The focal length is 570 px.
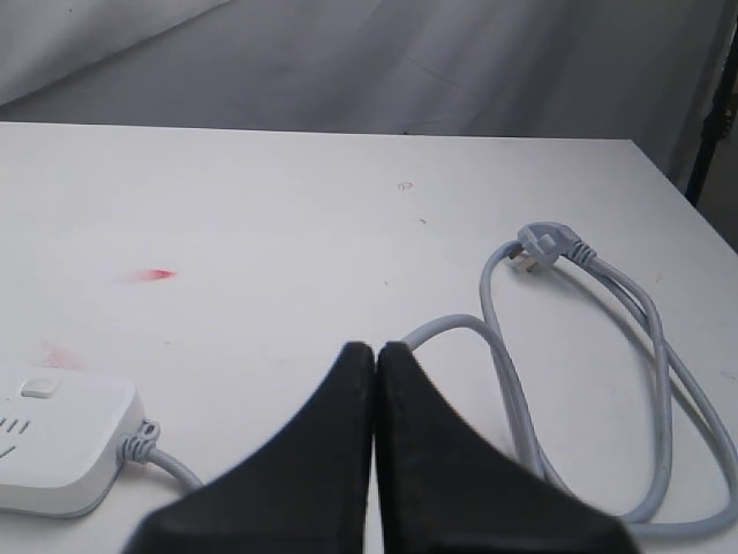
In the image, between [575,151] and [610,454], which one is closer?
[610,454]

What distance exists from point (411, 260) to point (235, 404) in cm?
19.2

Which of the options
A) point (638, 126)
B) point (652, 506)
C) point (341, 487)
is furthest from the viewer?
point (638, 126)

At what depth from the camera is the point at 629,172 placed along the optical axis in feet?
2.028

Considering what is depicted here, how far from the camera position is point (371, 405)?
0.318 feet

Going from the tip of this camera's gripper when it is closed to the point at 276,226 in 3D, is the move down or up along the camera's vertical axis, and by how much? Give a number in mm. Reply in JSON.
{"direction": "up", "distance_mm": 58}

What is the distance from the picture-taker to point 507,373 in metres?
0.360

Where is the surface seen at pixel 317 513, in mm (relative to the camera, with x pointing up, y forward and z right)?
(-25, 56, -5)

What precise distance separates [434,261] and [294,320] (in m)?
0.132

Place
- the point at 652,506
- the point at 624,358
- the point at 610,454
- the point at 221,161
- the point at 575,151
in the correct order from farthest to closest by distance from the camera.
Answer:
the point at 575,151 > the point at 221,161 > the point at 624,358 > the point at 610,454 > the point at 652,506

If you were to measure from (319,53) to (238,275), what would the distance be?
0.563m

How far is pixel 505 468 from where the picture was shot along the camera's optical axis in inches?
2.78

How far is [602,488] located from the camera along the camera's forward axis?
30.0 cm

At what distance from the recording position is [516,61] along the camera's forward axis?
2.973 ft

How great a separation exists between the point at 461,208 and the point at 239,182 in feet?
0.728

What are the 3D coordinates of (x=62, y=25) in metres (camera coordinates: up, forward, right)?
(0.343, 0.861, -0.456)

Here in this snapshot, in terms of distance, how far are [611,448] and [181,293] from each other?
0.302 m

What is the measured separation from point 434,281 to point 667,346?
164 mm

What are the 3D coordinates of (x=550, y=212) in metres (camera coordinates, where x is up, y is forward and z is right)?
(0.039, 0.540, 0.174)

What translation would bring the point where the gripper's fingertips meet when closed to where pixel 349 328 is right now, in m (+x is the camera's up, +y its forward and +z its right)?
(-0.018, 0.275, -0.013)

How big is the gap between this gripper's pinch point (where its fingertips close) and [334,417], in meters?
0.038

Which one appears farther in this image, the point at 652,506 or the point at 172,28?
the point at 172,28

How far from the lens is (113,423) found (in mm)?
290

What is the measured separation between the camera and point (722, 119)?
35.13 inches

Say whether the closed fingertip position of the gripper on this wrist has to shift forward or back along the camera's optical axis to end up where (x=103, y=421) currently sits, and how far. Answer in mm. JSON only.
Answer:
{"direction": "forward", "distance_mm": 168}

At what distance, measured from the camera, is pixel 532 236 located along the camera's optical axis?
0.438 m

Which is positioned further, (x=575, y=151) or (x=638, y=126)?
(x=638, y=126)
